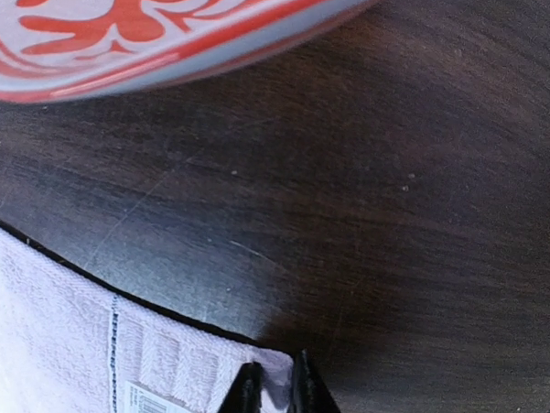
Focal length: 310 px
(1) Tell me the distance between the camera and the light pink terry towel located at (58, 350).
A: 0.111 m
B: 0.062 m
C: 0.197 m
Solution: A
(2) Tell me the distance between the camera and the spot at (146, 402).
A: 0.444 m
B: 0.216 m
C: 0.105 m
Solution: C
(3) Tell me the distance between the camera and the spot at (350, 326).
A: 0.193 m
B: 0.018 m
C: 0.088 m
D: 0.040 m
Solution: C
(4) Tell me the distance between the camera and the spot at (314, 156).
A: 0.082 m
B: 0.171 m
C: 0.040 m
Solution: A
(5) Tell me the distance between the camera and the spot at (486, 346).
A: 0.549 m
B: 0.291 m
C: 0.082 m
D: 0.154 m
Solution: C
